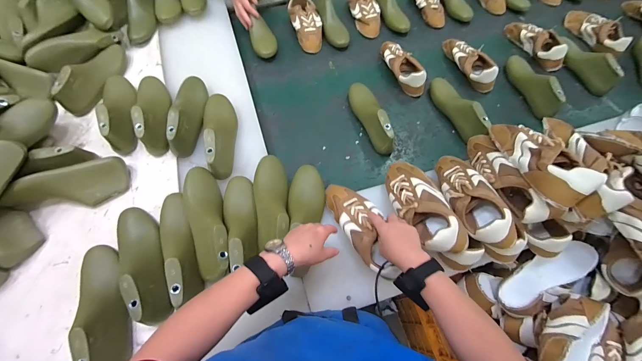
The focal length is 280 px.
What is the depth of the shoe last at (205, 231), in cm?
56.8
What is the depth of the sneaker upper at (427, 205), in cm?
58.1
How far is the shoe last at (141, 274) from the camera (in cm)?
54.5
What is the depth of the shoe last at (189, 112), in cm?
71.6
